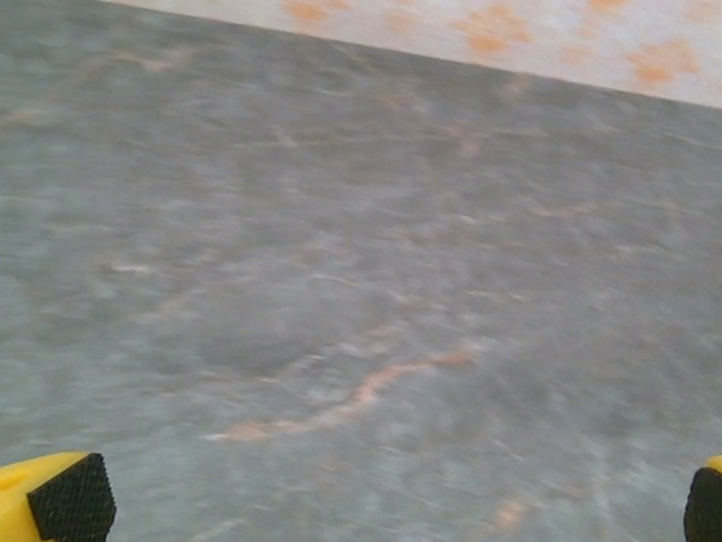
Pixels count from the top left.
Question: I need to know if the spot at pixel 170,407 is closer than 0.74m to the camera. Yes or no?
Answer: yes

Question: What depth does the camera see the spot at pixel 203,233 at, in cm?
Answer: 40.1cm

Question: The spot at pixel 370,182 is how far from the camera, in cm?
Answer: 43.0cm

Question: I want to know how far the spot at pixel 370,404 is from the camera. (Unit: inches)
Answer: 14.5in

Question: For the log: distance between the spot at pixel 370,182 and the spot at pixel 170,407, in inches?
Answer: 8.0in

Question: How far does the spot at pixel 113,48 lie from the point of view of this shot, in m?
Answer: 0.451m

